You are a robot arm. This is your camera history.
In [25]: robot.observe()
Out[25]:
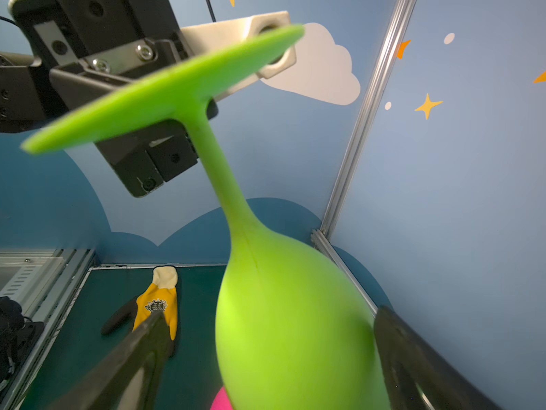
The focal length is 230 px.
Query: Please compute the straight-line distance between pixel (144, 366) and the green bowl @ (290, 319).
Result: The real-world distance between pixel (144, 366) and the green bowl @ (290, 319) is approximately 53 millimetres.
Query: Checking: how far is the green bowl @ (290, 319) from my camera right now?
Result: The scene depth at the green bowl @ (290, 319) is 86 millimetres.
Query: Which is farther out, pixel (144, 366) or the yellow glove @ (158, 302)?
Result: Comparing pixel (144, 366) with the yellow glove @ (158, 302), the object at greater depth is the yellow glove @ (158, 302).
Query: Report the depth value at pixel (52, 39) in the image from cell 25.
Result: Measured from the camera, pixel (52, 39) in the image from cell 25 is 99 millimetres away.
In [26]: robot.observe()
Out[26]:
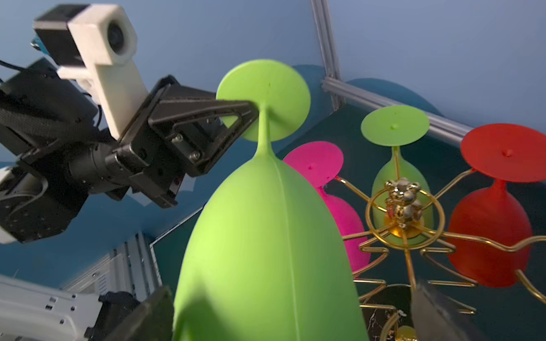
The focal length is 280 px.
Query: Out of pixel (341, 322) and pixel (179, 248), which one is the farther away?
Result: In this photo, of pixel (341, 322) and pixel (179, 248), the more distant one is pixel (179, 248).
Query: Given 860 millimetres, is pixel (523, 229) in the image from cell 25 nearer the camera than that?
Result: Yes.
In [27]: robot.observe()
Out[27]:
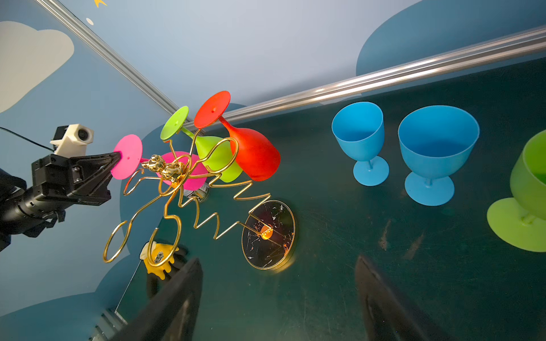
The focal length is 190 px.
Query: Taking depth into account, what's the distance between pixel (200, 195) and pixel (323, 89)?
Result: The real-world distance between pixel (200, 195) and pixel (323, 89) is approximately 527 millimetres.
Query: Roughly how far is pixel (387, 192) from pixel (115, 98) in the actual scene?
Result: The distance from pixel (387, 192) to pixel (115, 98) is 939 millimetres.
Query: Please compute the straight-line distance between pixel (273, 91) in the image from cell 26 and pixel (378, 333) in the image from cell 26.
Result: The estimated distance from pixel (378, 333) in the image from cell 26 to pixel (273, 91) in the image from cell 26 is 410 millimetres.
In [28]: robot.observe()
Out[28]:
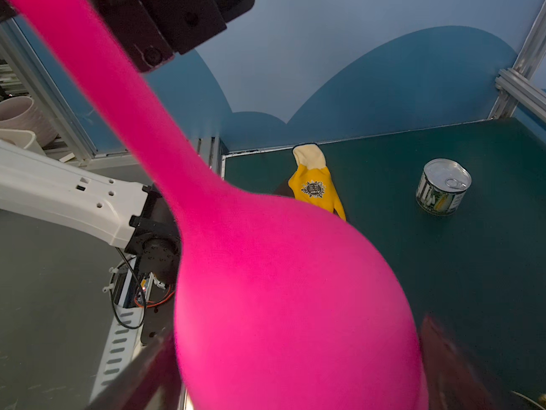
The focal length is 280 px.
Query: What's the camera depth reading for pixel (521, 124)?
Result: Pixel (521, 124) appears at a camera distance of 598 millimetres.
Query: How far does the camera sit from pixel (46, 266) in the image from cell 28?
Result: The camera is separated from pixel (46, 266) in the image from cell 28 by 519 millimetres.
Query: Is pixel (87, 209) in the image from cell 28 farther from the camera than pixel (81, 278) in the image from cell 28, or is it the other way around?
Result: Between pixel (87, 209) in the image from cell 28 and pixel (81, 278) in the image from cell 28, the one lying at greater depth is pixel (81, 278) in the image from cell 28.
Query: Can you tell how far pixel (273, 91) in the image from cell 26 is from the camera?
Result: The distance from the camera to pixel (273, 91) in the image from cell 26 is 204 millimetres.
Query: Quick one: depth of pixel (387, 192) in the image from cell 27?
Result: Measured from the camera, pixel (387, 192) in the image from cell 27 is 401 millimetres away.
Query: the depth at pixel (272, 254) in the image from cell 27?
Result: Looking through the camera, pixel (272, 254) in the image from cell 27 is about 442 millimetres away.
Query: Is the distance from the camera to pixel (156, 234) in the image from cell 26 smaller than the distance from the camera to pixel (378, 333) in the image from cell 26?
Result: No.
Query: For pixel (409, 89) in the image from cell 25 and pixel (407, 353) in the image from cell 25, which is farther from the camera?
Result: Between pixel (409, 89) in the image from cell 25 and pixel (407, 353) in the image from cell 25, the greater distance from the camera belongs to pixel (409, 89) in the image from cell 25.
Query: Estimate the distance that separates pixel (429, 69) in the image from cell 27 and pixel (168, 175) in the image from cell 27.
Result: A straight line from pixel (429, 69) in the image from cell 27 to pixel (168, 175) in the image from cell 27 would be 567 millimetres long.
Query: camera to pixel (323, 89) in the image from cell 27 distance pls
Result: Pixel (323, 89) in the image from cell 27 sits 555 millimetres from the camera.
